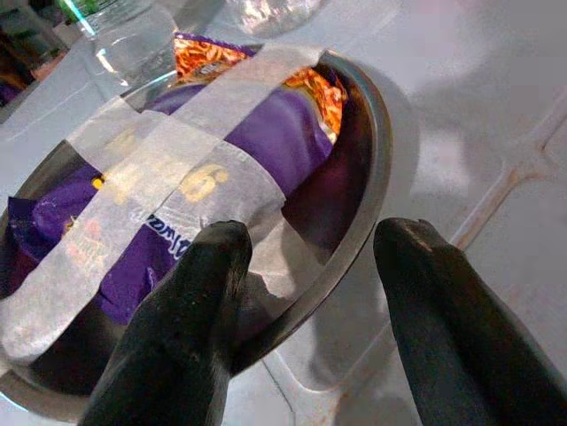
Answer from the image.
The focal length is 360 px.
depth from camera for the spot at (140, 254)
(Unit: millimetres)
117 mm.
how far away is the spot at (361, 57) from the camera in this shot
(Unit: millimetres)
186 mm.
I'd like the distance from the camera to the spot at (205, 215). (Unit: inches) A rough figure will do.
5 in.
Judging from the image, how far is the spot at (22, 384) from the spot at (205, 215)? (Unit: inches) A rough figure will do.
3 in.
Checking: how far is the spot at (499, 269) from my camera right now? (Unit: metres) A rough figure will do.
0.09 m.
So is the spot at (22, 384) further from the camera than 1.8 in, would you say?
Yes.
